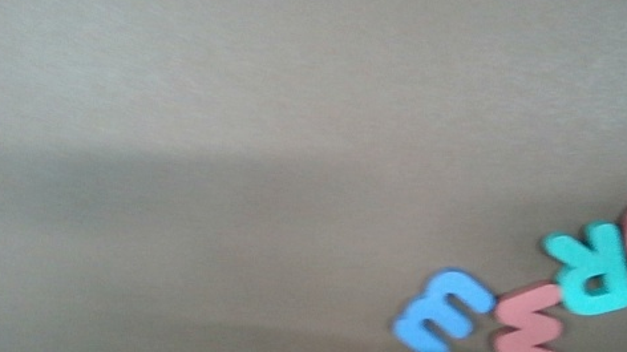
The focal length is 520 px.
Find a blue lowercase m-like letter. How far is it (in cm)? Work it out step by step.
Pixel: (431, 307)
Opposite edges: (413, 349), (473, 279)
Size in the image = √((473 − 413)² + (349 − 279)²) = 92 px
Actual size ≈ 3.7 cm
Depth = focal length × actual size ÷ size in the image = 520 × 3.7 ÷ 92 = 20.9 cm
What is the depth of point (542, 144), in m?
0.195
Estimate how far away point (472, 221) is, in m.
0.203
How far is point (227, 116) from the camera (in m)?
0.206
